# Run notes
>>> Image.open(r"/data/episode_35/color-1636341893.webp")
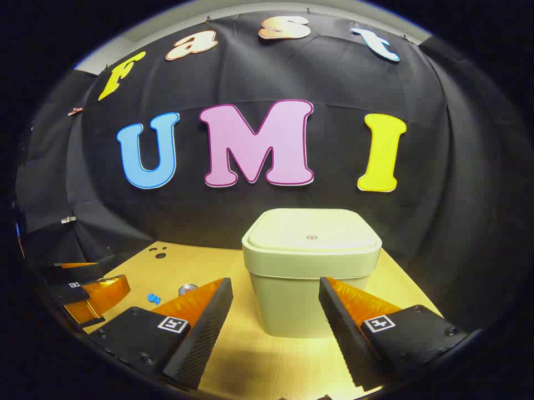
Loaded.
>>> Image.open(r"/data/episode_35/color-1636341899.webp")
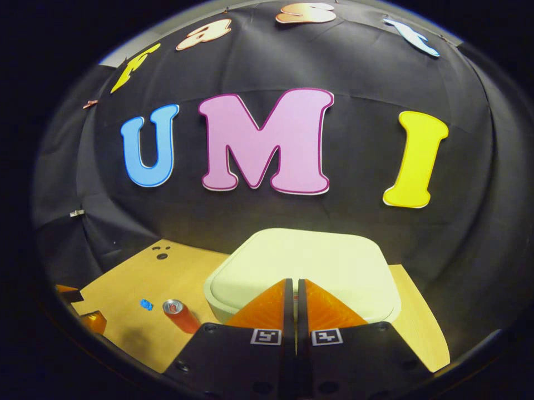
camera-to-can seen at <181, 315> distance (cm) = 27
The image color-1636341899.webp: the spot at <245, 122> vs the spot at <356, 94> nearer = spot at <356, 94>
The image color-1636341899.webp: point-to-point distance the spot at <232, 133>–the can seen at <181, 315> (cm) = 49
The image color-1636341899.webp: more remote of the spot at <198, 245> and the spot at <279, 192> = spot at <198, 245>
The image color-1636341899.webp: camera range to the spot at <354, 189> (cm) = 40
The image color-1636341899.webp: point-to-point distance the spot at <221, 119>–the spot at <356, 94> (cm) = 33
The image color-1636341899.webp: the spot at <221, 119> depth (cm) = 41
